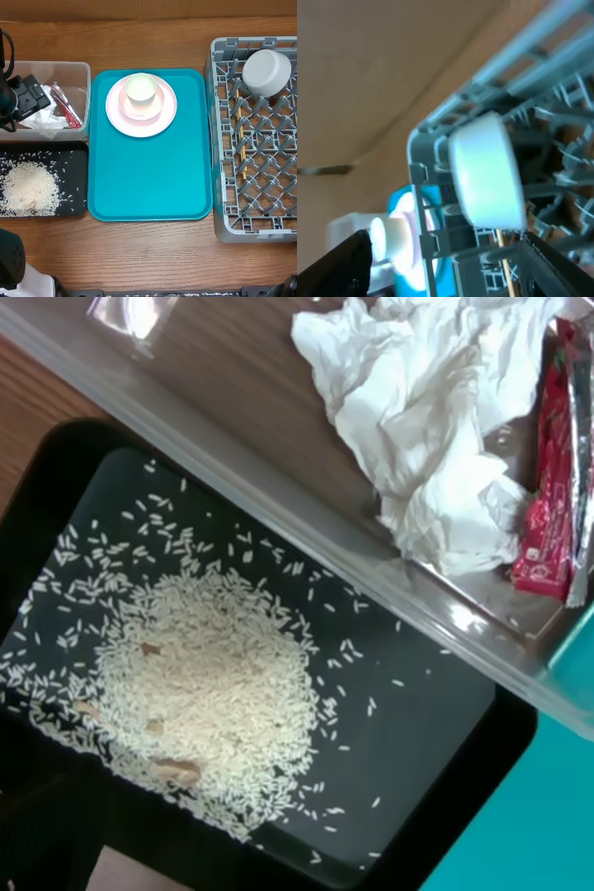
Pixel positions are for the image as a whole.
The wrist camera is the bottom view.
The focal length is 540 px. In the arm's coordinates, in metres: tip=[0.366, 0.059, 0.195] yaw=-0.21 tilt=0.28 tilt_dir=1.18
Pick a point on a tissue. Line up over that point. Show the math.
Tissue: at (434, 411)
Spot straight below the gripper: (347, 594)
Offset right in the image ≈ 0.038 m
Offset up in the image ≈ 0.090 m
Image right, in the arm's axes = (cos(yaw), sin(yaw)) = (cos(-0.21), sin(-0.21)) = (0.978, -0.208)
Image up, in the arm's axes = (-sin(yaw), cos(yaw)) = (0.208, 0.978)
Move = offset right × image right + offset up × image up = 0.038 × (0.978, -0.208) + 0.090 × (0.208, 0.978) = (0.056, 0.080) m
New position = tip + move = (0.366, 0.059) + (0.056, 0.080) = (0.422, 0.139) m
Distance to move = √(0.056² + 0.080²) = 0.098 m
Lined up before the move (within 0.02 m)? 0.098 ≥ 0.02, so no
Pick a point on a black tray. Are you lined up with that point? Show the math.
Black tray: at (500, 728)
Spot straight below the gripper: (347, 594)
Offset right in the image ≈ 0.087 m
Offset up in the image ≈ -0.076 m
Image right, in the arm's axes = (cos(yaw), sin(yaw)) = (cos(-0.21), sin(-0.21)) = (0.978, -0.208)
Image up, in the arm's axes = (-sin(yaw), cos(yaw)) = (0.208, 0.978)
Move = offset right × image right + offset up × image up = 0.087 × (0.978, -0.208) + (-0.076) × (0.208, 0.978) = (0.069, -0.092) m
New position = tip + move = (0.366, 0.059) + (0.069, -0.092) = (0.435, -0.033) m
Distance to move = √(0.069² + (-0.092)²) = 0.115 m
Lined up (within 0.02 m)? 0.115 ≥ 0.02, so no
